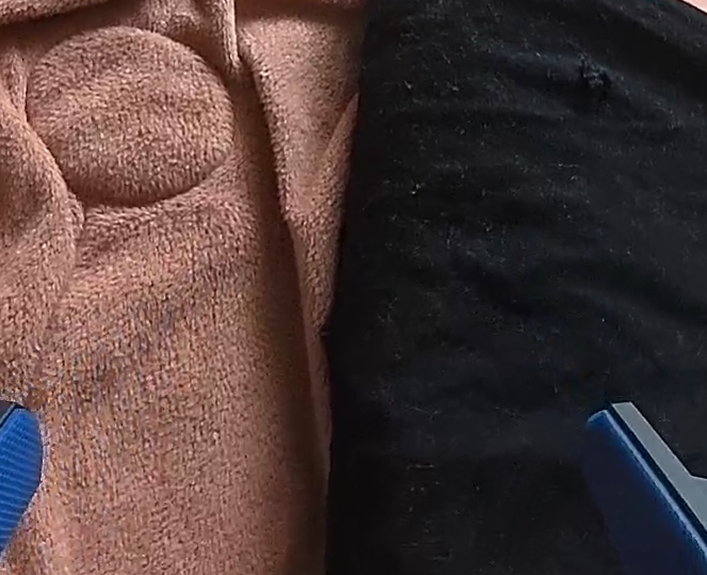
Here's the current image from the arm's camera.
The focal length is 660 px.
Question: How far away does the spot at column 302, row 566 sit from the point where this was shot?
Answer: ~5.7 inches.

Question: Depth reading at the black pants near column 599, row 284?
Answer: ~5.9 inches.

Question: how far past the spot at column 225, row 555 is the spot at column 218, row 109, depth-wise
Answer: ~1.0 inches.

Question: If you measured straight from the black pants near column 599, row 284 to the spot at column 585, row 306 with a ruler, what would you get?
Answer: ~0.3 inches.

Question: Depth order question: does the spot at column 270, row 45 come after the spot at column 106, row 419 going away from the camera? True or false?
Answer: True.

